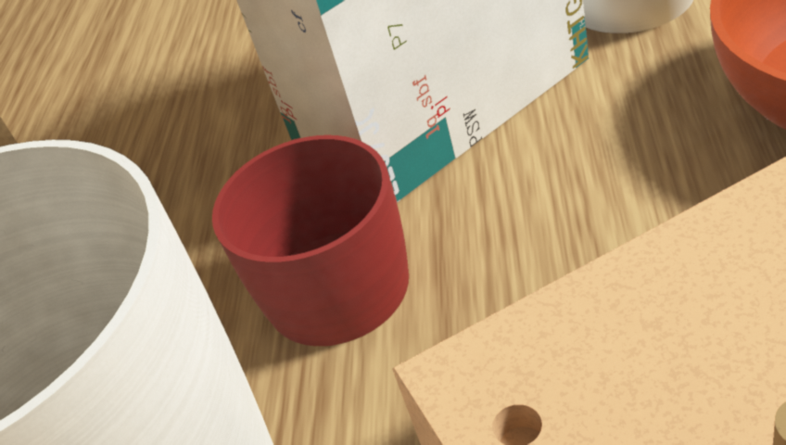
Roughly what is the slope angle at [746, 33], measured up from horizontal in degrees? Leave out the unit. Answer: 58
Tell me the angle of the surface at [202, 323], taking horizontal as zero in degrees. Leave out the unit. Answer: 88
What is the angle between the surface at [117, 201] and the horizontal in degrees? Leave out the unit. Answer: 89
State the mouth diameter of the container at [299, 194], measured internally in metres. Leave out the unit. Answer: 0.050
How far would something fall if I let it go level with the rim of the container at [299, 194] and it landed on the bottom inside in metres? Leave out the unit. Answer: 0.039
